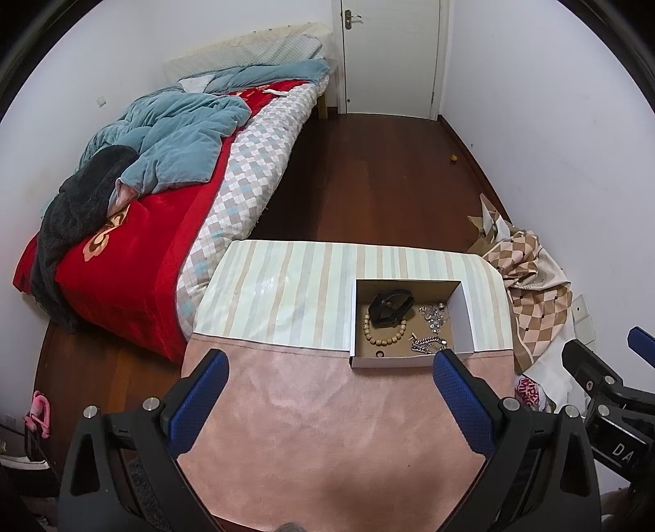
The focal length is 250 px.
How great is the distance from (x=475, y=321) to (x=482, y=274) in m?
0.104

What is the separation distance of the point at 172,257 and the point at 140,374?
0.741m

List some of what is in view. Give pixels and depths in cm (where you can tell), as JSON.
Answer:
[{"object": "shallow white cardboard box", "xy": [464, 310], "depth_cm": 34.9}, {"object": "striped cloth", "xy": [286, 286], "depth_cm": 46.2}, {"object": "pink cloth", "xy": [327, 433], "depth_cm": 31.9}, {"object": "black bracelet", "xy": [389, 306]}, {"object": "silver chain", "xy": [428, 343]}, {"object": "wooden bead bracelet", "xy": [384, 336]}]

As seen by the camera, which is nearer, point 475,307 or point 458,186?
point 475,307

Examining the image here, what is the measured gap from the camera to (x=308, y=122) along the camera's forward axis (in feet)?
6.244

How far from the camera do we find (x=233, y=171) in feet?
2.126

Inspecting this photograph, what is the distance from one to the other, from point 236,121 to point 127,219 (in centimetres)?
50.9

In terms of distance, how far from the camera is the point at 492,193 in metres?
1.201

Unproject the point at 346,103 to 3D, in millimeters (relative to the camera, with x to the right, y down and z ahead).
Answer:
(161, -1603, 1908)

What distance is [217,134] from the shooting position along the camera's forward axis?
0.652 m

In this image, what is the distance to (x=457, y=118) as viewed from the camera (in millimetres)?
1529

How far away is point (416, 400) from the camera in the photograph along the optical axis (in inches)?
13.29

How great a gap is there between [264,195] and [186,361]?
0.474m

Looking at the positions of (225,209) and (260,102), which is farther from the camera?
(260,102)

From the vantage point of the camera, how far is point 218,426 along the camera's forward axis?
323mm

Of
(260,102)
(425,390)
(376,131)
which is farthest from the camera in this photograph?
(376,131)

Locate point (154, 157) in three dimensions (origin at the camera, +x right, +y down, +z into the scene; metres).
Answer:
(-0.549, -0.376, 0.577)

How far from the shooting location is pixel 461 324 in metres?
0.358
